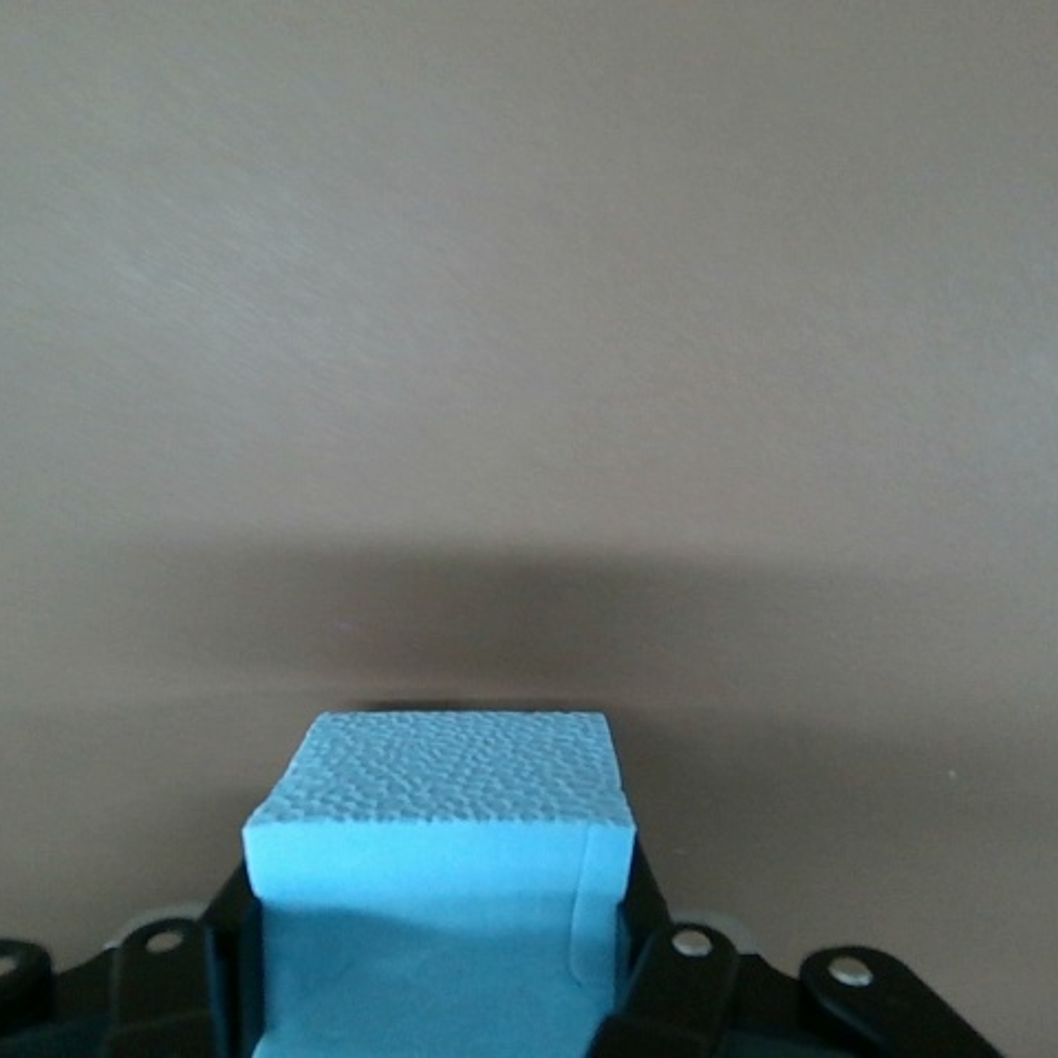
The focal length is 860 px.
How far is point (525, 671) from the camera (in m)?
0.187
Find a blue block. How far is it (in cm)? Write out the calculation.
Position in the image: (437, 858)
Edges: (252, 884), (624, 884)
Apparent size = 624 - 252 = 372 px
True size: about 5.6 cm
Distance from the camera = focal length * true size / apparent size = 860 * 5.6 / 372 = 12.9 cm
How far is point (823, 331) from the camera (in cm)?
18.1
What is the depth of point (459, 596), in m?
0.183
